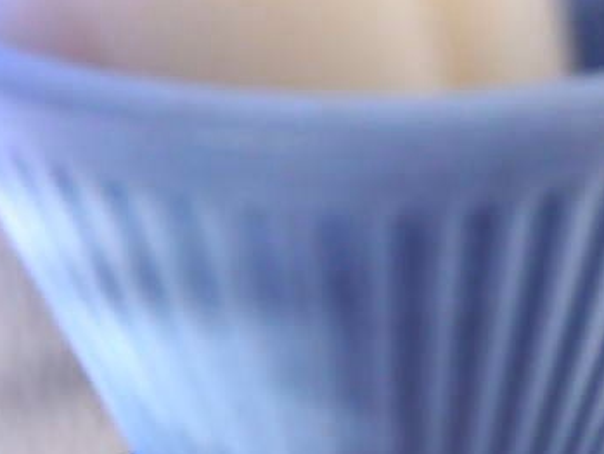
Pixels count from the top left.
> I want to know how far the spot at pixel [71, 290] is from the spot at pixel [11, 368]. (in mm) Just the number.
113
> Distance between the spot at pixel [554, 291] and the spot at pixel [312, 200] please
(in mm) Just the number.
21
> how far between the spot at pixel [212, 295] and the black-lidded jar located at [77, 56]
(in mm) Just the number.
black-lidded jar not visible
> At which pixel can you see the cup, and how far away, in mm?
[397, 387], 65 mm
